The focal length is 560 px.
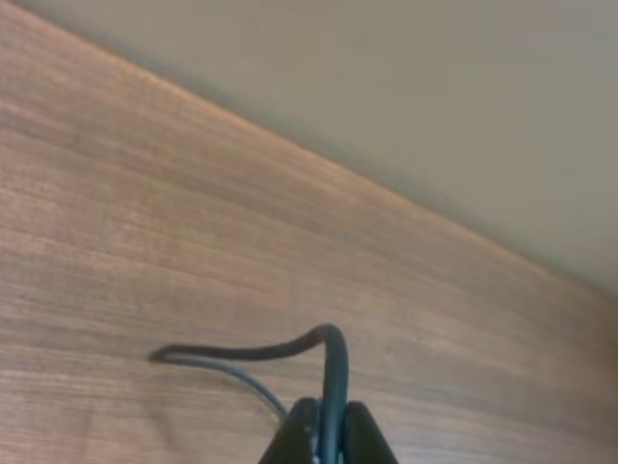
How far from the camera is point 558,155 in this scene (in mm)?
597

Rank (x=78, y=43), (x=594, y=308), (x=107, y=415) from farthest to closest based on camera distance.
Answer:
(x=594, y=308) > (x=78, y=43) > (x=107, y=415)

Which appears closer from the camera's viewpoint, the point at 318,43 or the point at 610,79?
the point at 318,43

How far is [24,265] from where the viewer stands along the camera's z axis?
33.9 centimetres

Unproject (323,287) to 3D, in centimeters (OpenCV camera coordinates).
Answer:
(1.3, 4.8, 48.3)

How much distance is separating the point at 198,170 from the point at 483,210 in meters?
0.38

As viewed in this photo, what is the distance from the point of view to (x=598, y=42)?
0.47 metres

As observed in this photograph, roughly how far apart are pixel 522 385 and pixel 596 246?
274 mm

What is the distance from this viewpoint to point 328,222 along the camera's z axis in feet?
1.73

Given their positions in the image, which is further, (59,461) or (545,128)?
(545,128)

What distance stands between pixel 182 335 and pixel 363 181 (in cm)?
28.5

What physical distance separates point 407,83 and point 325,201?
0.14m

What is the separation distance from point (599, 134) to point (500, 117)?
0.12 meters

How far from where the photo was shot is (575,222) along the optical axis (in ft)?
2.31

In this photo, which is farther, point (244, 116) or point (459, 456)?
point (244, 116)

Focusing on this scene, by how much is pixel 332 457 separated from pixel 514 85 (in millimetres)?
504

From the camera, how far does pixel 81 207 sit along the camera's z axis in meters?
0.38

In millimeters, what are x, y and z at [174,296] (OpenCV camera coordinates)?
(-93, 44, 390)

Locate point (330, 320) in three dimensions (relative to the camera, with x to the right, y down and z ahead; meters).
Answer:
(0.019, 0.074, 0.468)

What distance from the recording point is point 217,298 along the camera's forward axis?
16.17 inches

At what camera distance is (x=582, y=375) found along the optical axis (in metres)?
0.69

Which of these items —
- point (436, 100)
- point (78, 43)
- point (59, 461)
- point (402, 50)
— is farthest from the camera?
point (436, 100)

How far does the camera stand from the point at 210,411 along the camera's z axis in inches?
14.36
